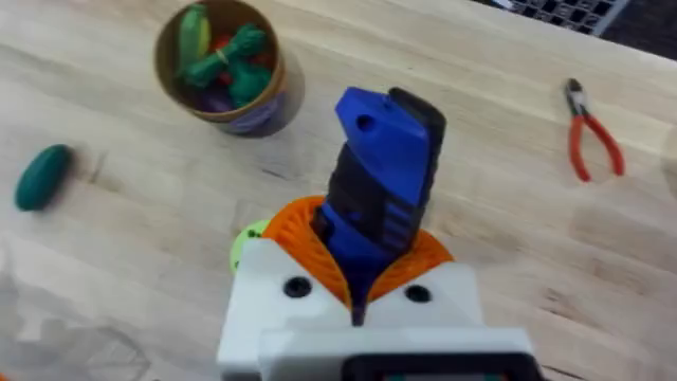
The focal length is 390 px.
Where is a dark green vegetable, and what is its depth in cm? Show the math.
Position in the image: (43, 177)
Opposite edges: (23, 210), (66, 145)
Size in pixels = sqrt((66 - 23)^2 + (210 - 145)^2) = 78 px
Real size: about 9.1 cm
Depth = focal length * real size / size in pixels = 390 * 9.1 / 78 = 45.5 cm
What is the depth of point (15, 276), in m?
0.47
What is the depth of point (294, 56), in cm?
51.8
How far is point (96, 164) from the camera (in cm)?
49.5
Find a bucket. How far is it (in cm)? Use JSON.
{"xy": [220, 64], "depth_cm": 42.6}
